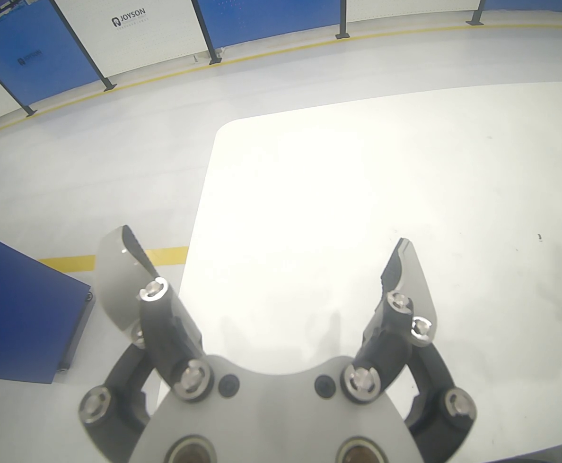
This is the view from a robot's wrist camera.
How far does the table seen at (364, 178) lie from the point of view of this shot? Looks like 0.372 metres.
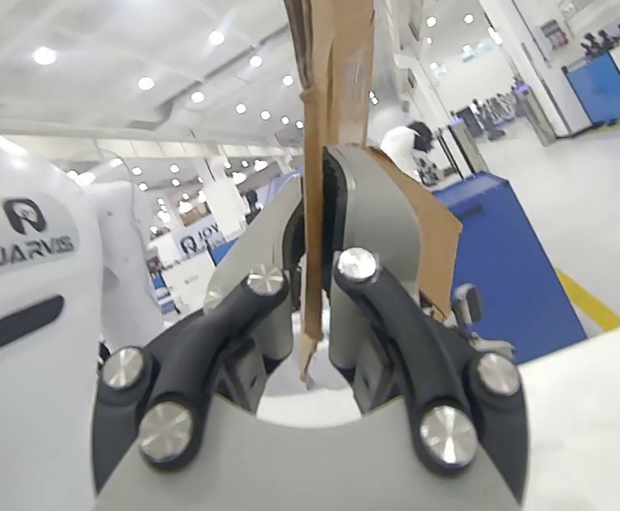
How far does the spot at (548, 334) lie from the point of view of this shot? Looks like 1.620 metres.
